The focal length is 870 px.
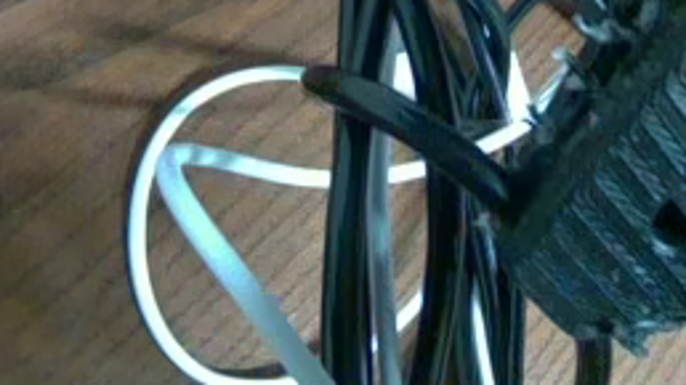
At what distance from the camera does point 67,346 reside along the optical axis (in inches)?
6.95

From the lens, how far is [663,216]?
0.284 feet

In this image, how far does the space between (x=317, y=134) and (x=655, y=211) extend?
0.127 m

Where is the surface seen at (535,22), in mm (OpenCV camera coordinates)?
(53, -47, 233)

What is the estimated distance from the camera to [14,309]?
175mm

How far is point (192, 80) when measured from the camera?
0.196 metres

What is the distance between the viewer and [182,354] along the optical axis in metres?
0.182

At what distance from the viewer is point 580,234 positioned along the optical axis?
8.6cm

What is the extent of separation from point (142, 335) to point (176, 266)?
15 mm

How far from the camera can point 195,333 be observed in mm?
185

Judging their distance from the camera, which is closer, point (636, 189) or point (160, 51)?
point (636, 189)

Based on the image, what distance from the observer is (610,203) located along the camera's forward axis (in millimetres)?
83

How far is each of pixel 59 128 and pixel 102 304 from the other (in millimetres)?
36

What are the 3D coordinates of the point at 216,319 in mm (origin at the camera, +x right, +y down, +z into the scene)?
(-25, 26, 187)

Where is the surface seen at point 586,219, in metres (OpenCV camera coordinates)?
(0.025, 0.003, 0.085)

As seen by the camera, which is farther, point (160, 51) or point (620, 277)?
point (160, 51)

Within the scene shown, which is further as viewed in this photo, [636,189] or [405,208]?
[405,208]

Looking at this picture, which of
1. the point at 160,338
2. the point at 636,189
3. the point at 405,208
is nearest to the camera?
the point at 636,189

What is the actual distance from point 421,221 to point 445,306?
0.189 ft

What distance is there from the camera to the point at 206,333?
18.6cm

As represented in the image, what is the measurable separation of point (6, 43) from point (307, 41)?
0.062 meters

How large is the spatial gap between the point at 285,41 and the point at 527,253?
0.129 m

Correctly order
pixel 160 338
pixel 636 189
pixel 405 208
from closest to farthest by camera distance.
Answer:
pixel 636 189 < pixel 160 338 < pixel 405 208
